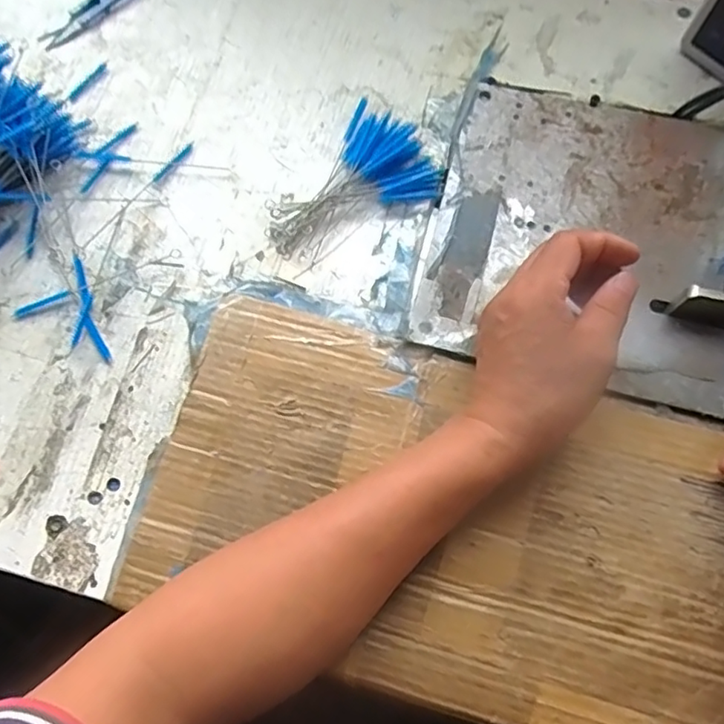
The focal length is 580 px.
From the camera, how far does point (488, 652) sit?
34.4 cm

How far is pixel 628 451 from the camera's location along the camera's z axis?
383 millimetres

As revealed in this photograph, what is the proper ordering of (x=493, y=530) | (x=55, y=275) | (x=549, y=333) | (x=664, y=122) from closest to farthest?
(x=549, y=333) < (x=493, y=530) < (x=55, y=275) < (x=664, y=122)

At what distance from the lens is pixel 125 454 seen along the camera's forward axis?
381 mm

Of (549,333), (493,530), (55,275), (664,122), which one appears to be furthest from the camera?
(664,122)

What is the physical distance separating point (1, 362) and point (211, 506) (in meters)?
0.19

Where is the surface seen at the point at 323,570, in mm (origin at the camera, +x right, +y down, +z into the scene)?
(-20, 109, 300)

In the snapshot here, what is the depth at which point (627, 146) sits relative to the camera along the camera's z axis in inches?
18.10

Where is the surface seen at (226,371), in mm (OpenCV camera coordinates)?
(-93, 7, 395)

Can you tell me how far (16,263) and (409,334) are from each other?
0.29 meters

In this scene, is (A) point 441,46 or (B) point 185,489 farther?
(A) point 441,46

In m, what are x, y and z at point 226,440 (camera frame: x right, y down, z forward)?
(-0.091, 0.053, 0.384)

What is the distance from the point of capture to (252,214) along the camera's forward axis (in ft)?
1.47

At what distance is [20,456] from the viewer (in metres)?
0.38

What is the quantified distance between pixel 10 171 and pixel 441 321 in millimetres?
329

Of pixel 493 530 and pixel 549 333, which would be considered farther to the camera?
pixel 493 530

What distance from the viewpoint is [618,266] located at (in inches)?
14.22

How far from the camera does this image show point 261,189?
454 millimetres

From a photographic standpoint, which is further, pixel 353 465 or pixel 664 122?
pixel 664 122

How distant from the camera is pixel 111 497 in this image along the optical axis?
372 millimetres

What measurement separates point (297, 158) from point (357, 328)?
0.516 ft

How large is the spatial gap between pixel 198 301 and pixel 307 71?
223 millimetres

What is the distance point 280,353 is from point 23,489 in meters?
0.19
